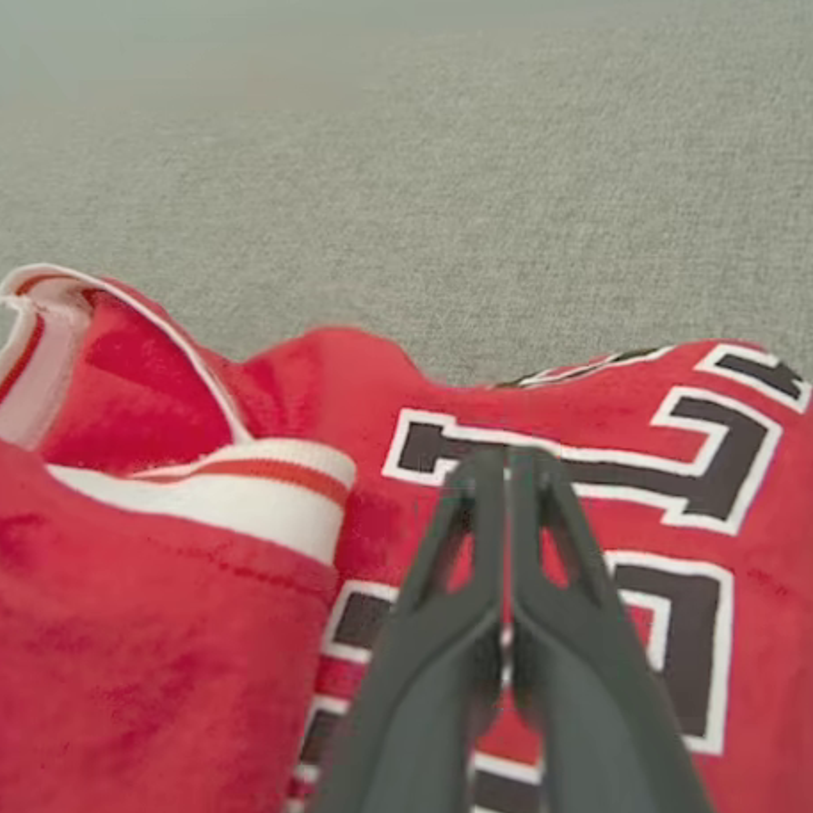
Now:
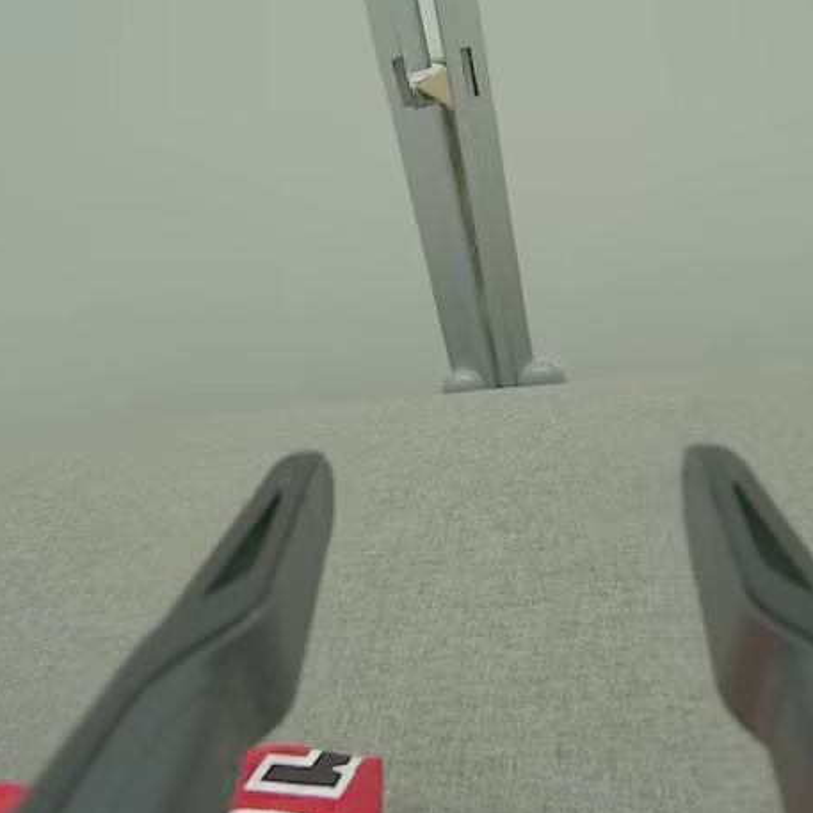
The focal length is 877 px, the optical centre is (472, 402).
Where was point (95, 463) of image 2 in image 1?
[348, 61]
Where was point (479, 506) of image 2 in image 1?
out of view
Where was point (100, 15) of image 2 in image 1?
out of view
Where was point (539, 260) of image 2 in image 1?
out of view
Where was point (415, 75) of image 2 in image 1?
out of view
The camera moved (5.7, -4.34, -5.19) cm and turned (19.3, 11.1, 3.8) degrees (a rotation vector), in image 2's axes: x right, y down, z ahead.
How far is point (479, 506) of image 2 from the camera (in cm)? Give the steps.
In image 1: out of view, so can't triangulate
Depth by eye ≈ 35.0 cm
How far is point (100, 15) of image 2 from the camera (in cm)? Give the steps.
In image 1: out of view, so can't triangulate
Depth by eye ≈ 66.7 cm
